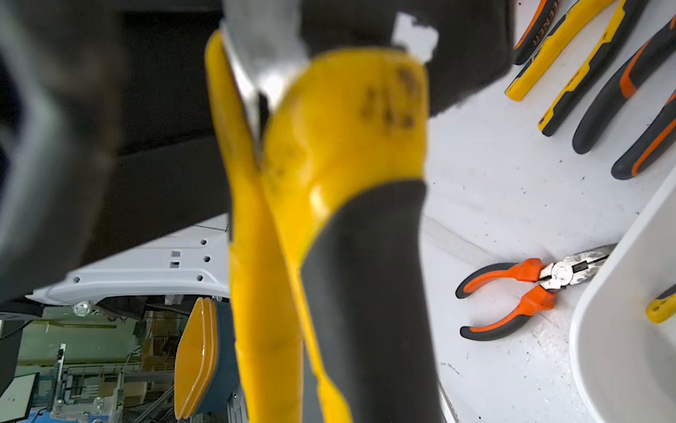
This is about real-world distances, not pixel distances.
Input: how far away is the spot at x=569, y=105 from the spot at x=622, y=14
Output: about 6 cm
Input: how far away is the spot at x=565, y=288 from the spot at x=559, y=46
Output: about 18 cm
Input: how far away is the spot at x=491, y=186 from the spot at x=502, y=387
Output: about 17 cm
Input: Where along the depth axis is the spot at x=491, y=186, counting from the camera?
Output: about 34 cm
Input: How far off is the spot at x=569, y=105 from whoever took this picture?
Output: about 27 cm
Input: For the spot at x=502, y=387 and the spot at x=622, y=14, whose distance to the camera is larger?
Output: the spot at x=502, y=387
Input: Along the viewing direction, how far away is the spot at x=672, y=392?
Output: about 18 cm
